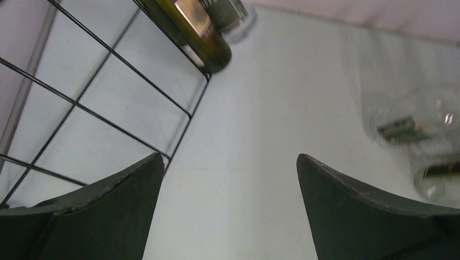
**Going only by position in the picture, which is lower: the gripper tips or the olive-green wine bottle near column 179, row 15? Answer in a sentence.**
The gripper tips are lower in the picture.

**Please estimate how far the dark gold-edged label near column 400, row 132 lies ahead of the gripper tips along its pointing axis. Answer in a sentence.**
For the fingertips to be even with the dark gold-edged label near column 400, row 132, the arm must advance 19.2 centimeters.

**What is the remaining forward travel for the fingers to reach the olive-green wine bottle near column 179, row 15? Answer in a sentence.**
For the fingertips to be even with the olive-green wine bottle near column 179, row 15, the arm must advance 27.0 centimeters.

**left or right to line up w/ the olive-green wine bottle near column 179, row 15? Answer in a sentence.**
Relative to the gripper, the olive-green wine bottle near column 179, row 15 is on the left.

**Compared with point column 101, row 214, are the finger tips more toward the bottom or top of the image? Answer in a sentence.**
The finger tips are nearer the top of the image than point column 101, row 214.

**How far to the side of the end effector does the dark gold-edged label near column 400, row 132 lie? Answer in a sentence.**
For the fingers to line up with the dark gold-edged label near column 400, row 132, the hand should shift 32.1 centimeters to the right.

